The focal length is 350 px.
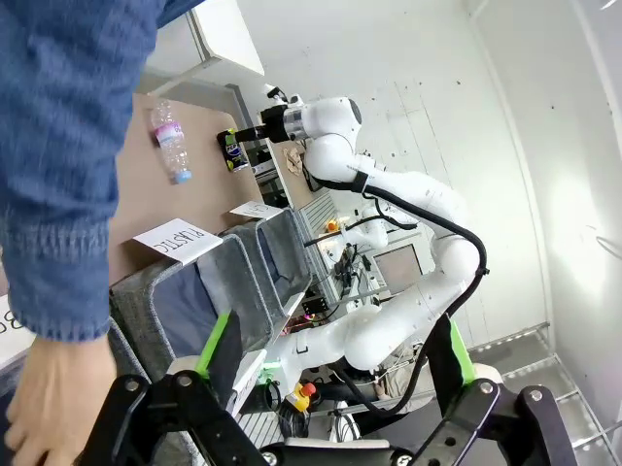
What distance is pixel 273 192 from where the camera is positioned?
2178mm

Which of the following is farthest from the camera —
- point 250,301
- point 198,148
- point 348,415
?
point 348,415

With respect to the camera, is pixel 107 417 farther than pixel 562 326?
No

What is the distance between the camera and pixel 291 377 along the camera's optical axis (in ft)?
3.188

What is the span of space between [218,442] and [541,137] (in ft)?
10.868

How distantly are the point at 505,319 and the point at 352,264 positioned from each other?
6.946 ft

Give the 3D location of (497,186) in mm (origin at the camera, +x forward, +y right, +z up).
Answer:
(3093, 1816, 500)

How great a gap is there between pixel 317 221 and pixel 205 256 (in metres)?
1.722

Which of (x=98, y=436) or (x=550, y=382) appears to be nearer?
(x=98, y=436)

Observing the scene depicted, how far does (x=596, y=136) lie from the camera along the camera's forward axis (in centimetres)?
180.3

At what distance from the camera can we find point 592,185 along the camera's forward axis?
2027 millimetres

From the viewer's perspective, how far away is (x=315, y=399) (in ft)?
3.822

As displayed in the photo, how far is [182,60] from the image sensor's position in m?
2.240

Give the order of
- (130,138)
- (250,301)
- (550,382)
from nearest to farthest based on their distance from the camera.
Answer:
(130,138) < (250,301) < (550,382)

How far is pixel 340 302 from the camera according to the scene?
2.231 m

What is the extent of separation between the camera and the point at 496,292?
3.320 m

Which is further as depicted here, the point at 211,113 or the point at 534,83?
the point at 534,83

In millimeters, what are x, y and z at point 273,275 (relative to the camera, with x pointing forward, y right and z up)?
(970, -104, -103)

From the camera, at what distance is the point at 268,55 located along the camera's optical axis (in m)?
3.245

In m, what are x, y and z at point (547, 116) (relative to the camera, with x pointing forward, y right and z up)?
(2.311, 1.939, 1.001)

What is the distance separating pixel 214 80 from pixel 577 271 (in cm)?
376.2

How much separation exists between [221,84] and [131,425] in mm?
3596

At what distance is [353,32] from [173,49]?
5.914 ft
